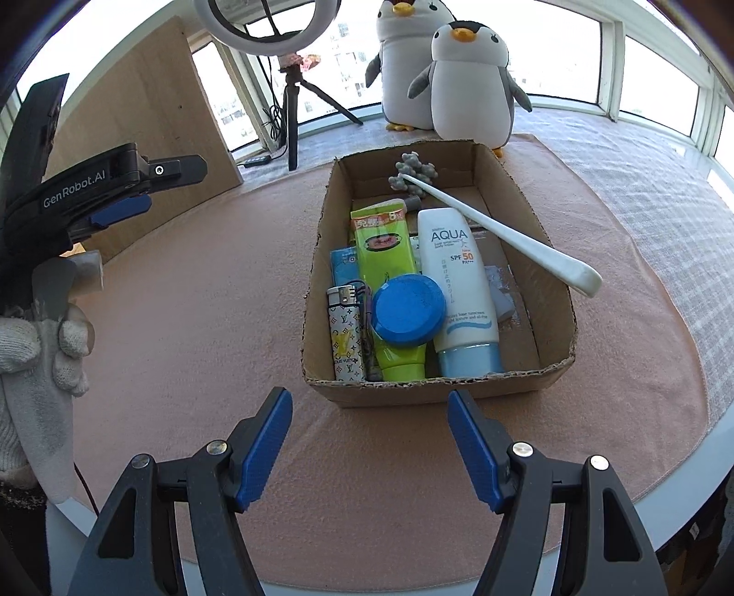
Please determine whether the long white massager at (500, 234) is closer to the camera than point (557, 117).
yes
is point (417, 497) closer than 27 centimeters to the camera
yes
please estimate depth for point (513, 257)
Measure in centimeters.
22.7 centimeters
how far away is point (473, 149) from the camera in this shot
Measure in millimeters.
262 millimeters
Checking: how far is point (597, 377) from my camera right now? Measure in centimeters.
16.9 centimeters
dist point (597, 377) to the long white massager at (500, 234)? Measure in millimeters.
140 millimeters
